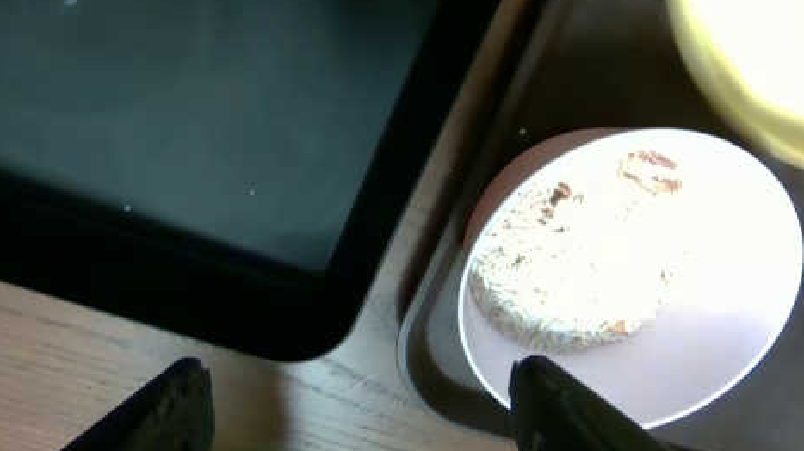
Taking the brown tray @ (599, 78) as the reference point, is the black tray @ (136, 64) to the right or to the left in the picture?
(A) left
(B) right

(A)

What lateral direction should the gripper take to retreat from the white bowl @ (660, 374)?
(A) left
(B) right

(A)

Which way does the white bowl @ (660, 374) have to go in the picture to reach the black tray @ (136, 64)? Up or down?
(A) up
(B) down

(A)

